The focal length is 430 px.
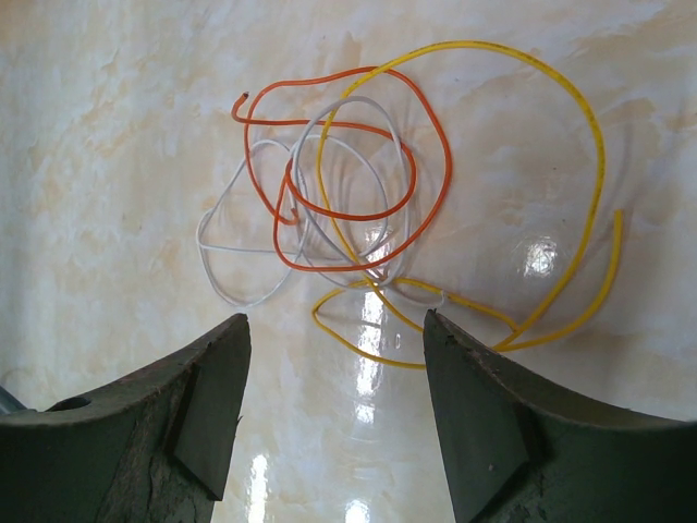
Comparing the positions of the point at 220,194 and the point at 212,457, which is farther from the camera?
the point at 220,194

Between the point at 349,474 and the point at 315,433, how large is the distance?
0.079ft

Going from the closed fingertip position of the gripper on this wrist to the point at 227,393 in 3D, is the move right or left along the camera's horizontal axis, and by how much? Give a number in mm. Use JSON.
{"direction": "left", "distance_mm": 30}

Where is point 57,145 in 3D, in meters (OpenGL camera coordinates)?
(-0.249, 0.102, -0.361)

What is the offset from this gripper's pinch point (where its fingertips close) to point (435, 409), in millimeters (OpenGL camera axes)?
(30, -24, 19)

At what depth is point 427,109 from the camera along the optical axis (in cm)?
16.3

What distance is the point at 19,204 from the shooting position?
0.414 m

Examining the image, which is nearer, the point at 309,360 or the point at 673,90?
the point at 673,90

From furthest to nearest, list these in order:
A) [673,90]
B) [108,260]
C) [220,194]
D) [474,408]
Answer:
[108,260], [220,194], [673,90], [474,408]

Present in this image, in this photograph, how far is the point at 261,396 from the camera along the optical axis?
0.220 meters

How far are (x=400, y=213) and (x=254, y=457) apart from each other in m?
0.151

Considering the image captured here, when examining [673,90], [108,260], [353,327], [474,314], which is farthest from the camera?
[108,260]

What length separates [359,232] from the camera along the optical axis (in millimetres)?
183

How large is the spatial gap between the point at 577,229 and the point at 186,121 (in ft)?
0.720

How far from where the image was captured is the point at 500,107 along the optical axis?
0.148 meters

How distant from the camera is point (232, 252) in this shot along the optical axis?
0.759 feet

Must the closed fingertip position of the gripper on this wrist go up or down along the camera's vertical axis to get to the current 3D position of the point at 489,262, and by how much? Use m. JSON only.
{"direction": "up", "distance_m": 0.021}

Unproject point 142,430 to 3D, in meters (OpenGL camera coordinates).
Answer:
(-0.033, -0.026, -0.067)

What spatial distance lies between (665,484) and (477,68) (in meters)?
0.144

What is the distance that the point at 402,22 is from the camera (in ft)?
0.554

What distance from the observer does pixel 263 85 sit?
0.706 feet

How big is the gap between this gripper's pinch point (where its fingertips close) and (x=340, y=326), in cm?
4.2

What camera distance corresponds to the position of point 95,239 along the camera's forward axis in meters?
0.323

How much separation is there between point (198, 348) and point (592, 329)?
0.117m

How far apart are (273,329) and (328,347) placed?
35 millimetres

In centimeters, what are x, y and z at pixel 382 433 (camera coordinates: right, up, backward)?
(1.4, -7.0, -17.8)
